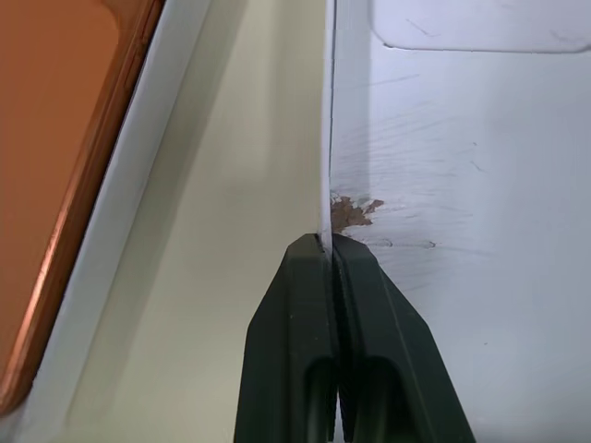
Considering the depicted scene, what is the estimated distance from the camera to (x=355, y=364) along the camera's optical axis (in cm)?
6.0

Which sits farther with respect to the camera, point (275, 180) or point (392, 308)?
point (275, 180)

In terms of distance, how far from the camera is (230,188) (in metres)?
0.12

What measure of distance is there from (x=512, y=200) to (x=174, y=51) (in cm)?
11.4

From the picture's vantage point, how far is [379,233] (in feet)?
0.35

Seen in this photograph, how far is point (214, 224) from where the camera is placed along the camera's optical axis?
0.12 metres

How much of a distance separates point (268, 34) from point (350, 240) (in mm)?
80

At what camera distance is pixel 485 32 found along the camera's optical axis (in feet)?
0.38

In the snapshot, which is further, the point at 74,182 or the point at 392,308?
the point at 74,182

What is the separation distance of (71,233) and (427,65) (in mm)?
115

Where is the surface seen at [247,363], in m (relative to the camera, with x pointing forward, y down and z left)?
(0.060, 0.024, 0.007)

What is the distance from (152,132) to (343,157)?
6.1 cm

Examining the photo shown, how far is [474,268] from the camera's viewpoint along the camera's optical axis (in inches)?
4.21

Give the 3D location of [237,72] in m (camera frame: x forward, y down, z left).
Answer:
(0.123, -0.051, 0.018)

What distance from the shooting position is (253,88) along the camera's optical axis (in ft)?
0.40

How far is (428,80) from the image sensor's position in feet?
0.38

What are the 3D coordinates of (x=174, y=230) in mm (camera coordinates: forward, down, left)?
(115, 3, 37)

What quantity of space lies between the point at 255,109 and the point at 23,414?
107mm

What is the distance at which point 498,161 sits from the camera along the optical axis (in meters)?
0.11

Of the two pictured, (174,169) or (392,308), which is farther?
(174,169)

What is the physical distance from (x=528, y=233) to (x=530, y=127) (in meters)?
0.03
